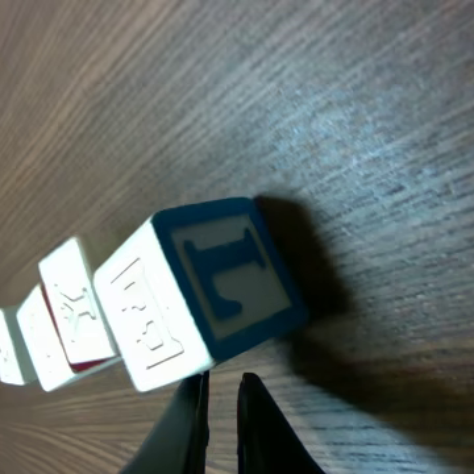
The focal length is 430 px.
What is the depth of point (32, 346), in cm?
14.1
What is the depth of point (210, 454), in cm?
13.2
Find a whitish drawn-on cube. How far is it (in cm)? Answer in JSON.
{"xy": [195, 289], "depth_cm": 7.7}
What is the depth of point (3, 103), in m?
0.20
